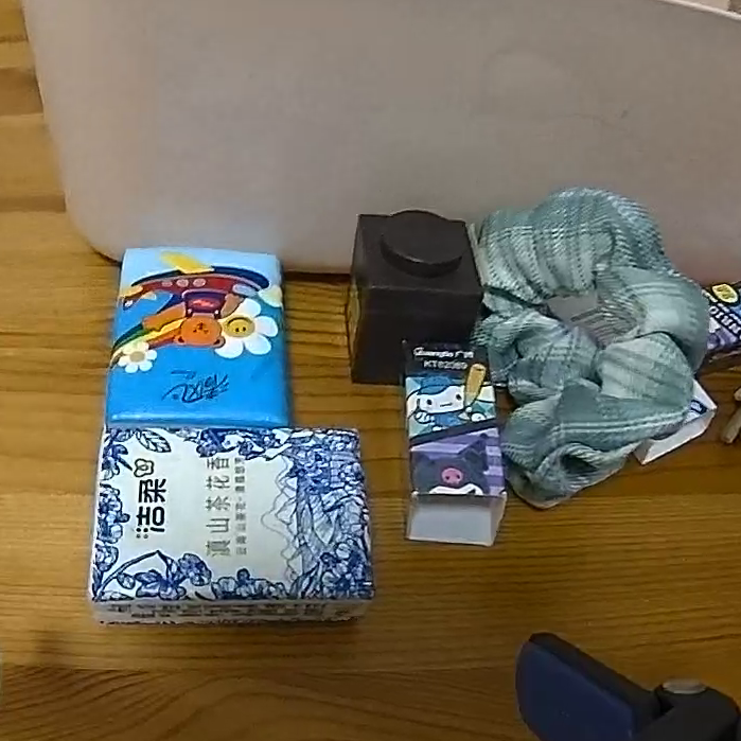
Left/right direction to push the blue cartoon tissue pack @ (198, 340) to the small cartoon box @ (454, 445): right.
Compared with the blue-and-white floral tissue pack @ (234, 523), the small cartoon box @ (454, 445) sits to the right in the photo.
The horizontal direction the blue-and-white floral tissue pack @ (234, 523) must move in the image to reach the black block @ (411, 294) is right.
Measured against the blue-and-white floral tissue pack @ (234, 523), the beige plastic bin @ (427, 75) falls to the right in the image.
